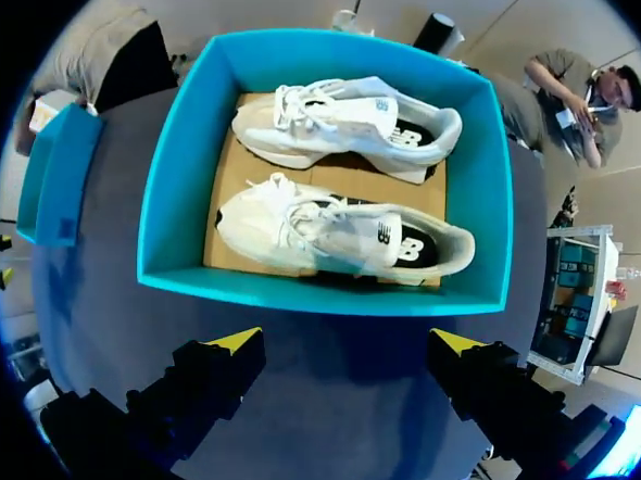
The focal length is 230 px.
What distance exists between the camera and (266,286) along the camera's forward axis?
0.22 m

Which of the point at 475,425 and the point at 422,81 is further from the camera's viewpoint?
the point at 475,425

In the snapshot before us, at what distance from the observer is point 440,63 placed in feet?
0.63

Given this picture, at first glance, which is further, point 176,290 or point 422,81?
point 422,81

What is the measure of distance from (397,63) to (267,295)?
0.30 meters

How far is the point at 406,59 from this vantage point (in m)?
0.20

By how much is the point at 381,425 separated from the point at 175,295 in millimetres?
415

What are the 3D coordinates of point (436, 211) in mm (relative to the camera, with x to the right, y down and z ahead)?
(173, -45, 312)

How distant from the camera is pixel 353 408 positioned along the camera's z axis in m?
0.30

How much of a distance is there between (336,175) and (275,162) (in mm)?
86

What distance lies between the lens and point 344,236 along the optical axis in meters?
0.21

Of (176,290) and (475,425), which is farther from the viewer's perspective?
(475,425)

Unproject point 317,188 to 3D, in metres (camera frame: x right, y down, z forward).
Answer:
(-0.004, -0.062, 0.269)

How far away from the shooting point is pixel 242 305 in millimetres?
306

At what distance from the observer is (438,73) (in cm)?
21.1

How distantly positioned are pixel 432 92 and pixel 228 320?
0.45m

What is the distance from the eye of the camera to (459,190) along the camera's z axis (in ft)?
0.92
